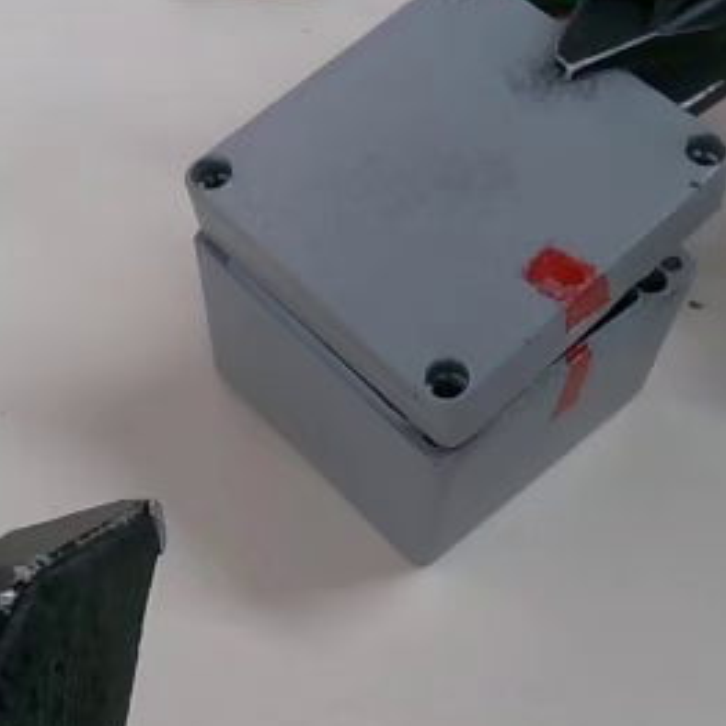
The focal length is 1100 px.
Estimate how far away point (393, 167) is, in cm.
19.4
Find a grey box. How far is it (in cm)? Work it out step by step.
Location: (443, 205)
Endpoints: (308, 329), (567, 81)
Span in pixels = √((567 - 308)² + (329 - 81)²) = 359 px
Physical span ≈ 6.7 cm
Distance from the camera = focal length × physical span / span in pixels = 1100 × 6.7 / 359 = 20.5 cm
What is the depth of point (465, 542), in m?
0.230
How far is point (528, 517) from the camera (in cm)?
23.5
